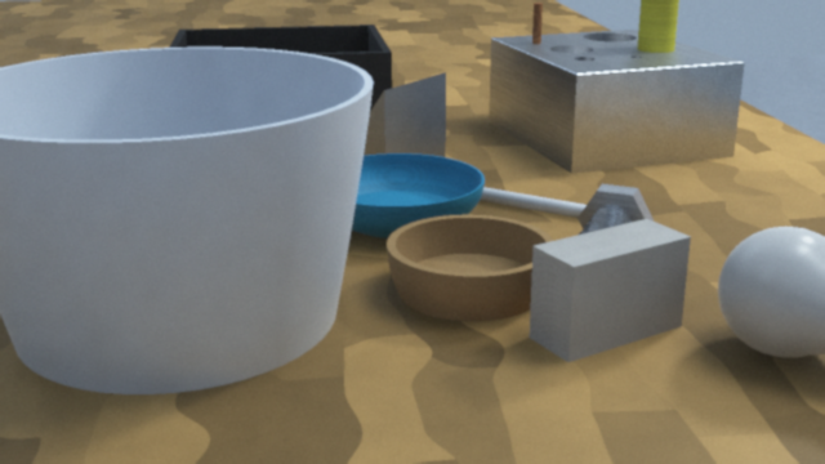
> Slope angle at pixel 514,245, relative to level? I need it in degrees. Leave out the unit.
79
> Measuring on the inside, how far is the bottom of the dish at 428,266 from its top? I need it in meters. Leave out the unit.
0.018
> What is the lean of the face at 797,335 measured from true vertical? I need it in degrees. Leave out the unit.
18
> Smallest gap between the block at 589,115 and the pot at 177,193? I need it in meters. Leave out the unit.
0.205
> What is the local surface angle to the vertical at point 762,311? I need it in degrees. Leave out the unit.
2
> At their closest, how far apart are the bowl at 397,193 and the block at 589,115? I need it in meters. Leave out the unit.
0.092
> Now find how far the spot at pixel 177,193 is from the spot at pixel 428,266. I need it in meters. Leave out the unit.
0.166
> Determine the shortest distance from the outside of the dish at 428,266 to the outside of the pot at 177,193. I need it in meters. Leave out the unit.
0.019
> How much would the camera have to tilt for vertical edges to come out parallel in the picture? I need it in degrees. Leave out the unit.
21
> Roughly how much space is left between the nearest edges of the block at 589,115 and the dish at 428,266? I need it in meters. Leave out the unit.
0.155
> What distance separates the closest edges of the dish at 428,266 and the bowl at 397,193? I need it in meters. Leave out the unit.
0.013
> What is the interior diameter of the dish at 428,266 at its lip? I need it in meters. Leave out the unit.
0.068
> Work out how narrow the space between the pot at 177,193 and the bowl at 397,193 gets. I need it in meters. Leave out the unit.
0.029
